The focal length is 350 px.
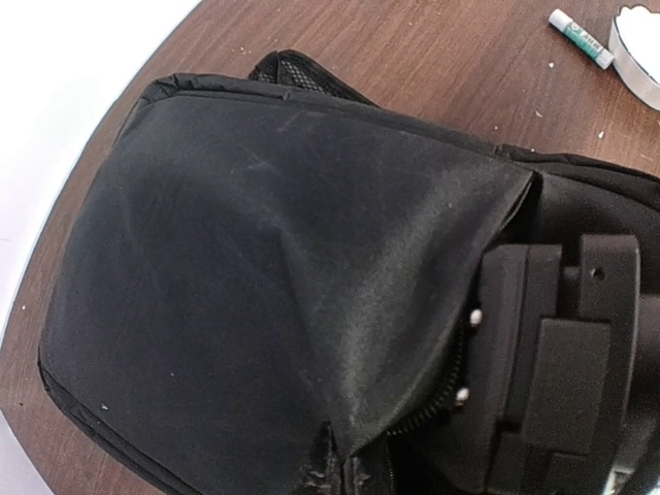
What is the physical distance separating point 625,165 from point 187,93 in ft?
1.24

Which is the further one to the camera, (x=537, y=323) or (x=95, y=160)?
(x=95, y=160)

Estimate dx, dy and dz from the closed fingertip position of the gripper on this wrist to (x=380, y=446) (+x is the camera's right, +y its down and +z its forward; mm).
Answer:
(9, -6, -15)

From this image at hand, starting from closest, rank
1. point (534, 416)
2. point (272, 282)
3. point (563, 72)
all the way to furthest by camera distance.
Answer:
1. point (534, 416)
2. point (272, 282)
3. point (563, 72)

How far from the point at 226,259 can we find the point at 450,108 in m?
0.24

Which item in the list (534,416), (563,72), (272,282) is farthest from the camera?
(563,72)

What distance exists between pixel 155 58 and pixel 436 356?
483 mm

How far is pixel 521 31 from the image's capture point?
28.2cm

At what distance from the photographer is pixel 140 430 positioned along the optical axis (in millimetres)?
162

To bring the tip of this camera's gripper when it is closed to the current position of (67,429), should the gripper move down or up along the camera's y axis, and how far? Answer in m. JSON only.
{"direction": "down", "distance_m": 0.159}

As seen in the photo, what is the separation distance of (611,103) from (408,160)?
0.983 ft

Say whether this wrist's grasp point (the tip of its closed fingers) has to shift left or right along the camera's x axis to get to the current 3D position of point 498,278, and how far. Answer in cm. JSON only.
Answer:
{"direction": "right", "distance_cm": 4.1}

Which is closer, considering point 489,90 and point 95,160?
point 489,90

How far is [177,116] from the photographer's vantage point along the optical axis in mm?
188

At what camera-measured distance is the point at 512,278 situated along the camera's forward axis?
0.08 m

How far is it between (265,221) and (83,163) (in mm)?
382

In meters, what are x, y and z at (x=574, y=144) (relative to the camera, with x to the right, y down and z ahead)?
(0.216, -0.103, 0.256)

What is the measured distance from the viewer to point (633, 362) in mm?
46

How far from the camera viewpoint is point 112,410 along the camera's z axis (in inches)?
6.63

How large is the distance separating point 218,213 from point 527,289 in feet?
0.46

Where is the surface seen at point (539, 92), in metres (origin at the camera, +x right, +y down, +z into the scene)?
(0.193, -0.159, 0.269)

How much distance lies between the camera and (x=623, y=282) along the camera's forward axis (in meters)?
0.05

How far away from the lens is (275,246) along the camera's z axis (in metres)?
0.15

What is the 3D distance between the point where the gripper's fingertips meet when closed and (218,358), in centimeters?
8.6

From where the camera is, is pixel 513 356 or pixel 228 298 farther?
pixel 228 298

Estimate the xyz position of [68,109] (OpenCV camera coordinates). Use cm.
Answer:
(-35.3, -19.3, 33.0)

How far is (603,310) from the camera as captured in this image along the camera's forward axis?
0.06 metres
